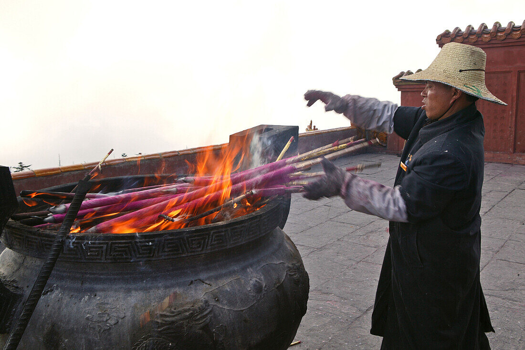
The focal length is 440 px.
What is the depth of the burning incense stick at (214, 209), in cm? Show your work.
Edges: (183, 223), (254, 192)
Actual size ≈ 36.7 cm
Size in pixels = √((254 - 183)² + (223 - 192)²) = 77 px
Distance = focal length × actual size / size in pixels = 440 × 36.7 / 77 = 209.7 cm
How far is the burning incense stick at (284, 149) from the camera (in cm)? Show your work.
Edges: (293, 136), (277, 161)
Actual size ≈ 17.8 cm
Size in pixels = √((293 - 277)² + (161 - 136)²) = 30 px
Distance = focal length × actual size / size in pixels = 440 × 17.8 / 30 = 261.1 cm
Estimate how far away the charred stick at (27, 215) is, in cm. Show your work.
Edges: (10, 217), (49, 213)
Actual size ≈ 18.7 cm
Size in pixels = √((49 - 10)² + (217 - 213)²) = 39 px
Distance = focal length × actual size / size in pixels = 440 × 18.7 / 39 = 211.0 cm
